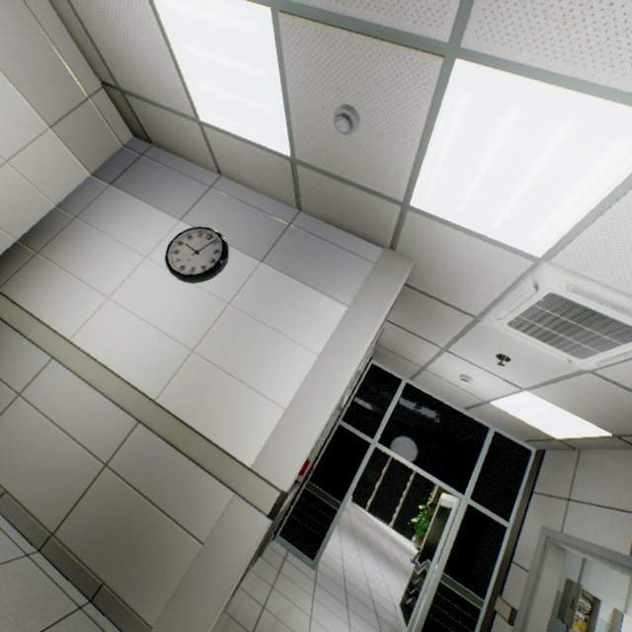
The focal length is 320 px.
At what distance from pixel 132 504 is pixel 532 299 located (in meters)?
3.26

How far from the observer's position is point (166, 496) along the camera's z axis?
2.22 meters

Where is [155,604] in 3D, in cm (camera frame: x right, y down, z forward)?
(-101, 182, 199)

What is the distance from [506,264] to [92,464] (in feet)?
11.1

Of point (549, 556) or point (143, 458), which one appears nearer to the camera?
point (143, 458)

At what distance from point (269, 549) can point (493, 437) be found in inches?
155

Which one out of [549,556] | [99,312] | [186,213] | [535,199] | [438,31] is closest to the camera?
[438,31]

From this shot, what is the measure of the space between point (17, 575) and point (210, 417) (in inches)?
52.8

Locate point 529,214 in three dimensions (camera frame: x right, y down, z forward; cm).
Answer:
(129, -61, 191)

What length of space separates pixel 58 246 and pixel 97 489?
2.33 meters

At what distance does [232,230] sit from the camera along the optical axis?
3107mm

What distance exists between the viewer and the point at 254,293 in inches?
111

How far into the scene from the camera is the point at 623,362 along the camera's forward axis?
2.51 m

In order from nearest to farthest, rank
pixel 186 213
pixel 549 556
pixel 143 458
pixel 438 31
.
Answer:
pixel 438 31 < pixel 143 458 < pixel 186 213 < pixel 549 556

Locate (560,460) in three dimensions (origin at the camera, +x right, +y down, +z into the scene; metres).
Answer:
(3.52, 2.09, 4.55)

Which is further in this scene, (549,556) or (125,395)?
(549,556)

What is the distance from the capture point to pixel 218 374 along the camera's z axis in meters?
2.55

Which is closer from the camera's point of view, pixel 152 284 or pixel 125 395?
pixel 125 395

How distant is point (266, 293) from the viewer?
9.24 feet

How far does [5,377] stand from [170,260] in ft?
5.34

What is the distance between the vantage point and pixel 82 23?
2.61m

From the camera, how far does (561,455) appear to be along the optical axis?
4.59 m

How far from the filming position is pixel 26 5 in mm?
2492
